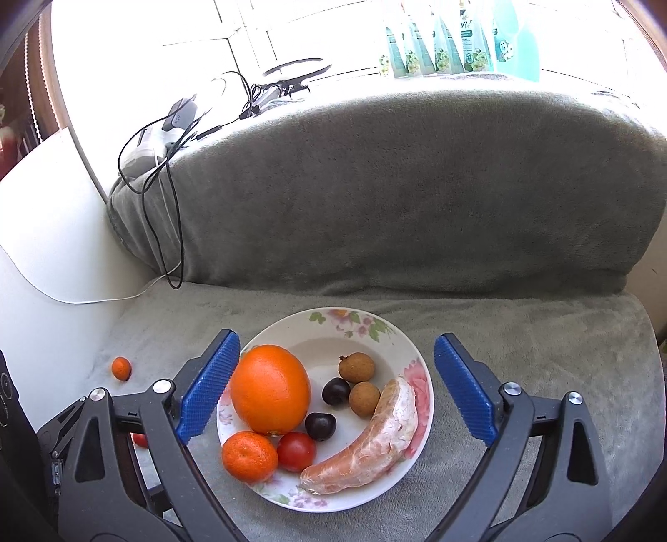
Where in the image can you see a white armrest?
(50, 250)

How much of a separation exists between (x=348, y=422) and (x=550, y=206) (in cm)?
25.0

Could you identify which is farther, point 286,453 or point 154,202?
point 154,202

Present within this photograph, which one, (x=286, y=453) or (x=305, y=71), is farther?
(x=305, y=71)

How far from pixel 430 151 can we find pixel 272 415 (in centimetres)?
22.3

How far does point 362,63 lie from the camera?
0.719 m

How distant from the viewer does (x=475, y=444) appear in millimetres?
137

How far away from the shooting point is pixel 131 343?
1.041 feet

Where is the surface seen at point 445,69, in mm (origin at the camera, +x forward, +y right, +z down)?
(381, 227, -399)

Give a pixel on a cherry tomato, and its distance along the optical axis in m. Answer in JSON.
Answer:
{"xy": [296, 451], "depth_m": 0.148}

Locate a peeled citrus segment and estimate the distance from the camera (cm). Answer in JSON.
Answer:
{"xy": [367, 442], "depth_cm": 13.1}

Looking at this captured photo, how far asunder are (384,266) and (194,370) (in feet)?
0.730

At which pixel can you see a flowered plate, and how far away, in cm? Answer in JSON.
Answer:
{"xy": [334, 314], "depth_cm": 23.5}

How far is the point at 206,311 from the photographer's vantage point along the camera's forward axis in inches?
12.77

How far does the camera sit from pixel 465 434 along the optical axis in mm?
146

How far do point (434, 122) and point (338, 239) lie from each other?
0.484 feet

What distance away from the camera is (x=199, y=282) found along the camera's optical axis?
1.343ft

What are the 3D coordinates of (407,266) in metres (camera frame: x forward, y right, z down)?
(0.261, 0.075, 0.003)

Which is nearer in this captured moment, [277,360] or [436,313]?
[277,360]

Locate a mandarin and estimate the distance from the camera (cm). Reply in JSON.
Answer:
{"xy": [249, 457], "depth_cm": 12.9}

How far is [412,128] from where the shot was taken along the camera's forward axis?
0.165 m

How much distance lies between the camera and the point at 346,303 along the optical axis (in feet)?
0.909

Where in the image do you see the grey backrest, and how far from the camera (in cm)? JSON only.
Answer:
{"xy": [396, 188], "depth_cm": 20.3}
